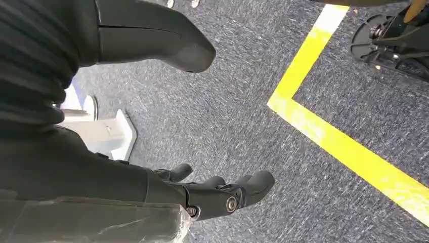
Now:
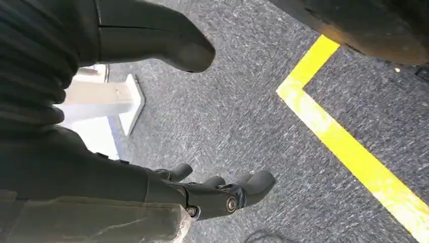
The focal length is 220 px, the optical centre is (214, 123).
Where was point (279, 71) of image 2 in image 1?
[266, 85]
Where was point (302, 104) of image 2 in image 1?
[294, 113]
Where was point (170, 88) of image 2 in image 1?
[161, 118]
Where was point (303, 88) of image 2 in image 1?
[293, 98]
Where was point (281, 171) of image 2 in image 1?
[285, 184]
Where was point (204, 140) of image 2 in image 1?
[202, 165]
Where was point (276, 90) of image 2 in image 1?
[267, 104]
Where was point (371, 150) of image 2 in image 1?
[369, 147]
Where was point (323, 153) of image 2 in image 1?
[323, 158]
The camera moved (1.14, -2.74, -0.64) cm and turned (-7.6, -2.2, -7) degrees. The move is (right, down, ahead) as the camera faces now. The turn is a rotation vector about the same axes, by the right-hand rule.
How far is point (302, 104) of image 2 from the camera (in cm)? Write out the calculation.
Same point in image 1: (294, 113)
Lens distortion: small
With the camera's turn undone = (294, 113) rotated by (7.6, 2.2, 7) degrees = (307, 94)
Shift in y = 94 - 104 = -10 px
Pixels from centre = 94 - 123 = -29 px
Depth = (focal length * move down - pixels from centre * move ahead) / shift = (220 * (-2.74) - (-29) * (-0.64)) / (-10) = (-602.8 - 18.56) / (-10) = -621.36 / (-10) = 62.1 cm
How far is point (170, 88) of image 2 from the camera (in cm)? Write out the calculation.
Same point in image 1: (161, 118)
Lens distortion: small
With the camera's turn undone = (161, 118) rotated by (7.6, 2.2, 7) degrees = (172, 83)
Shift in y = 83 - 88 = -5 px, too small to triangulate
Estimated depth: about 109.0 cm
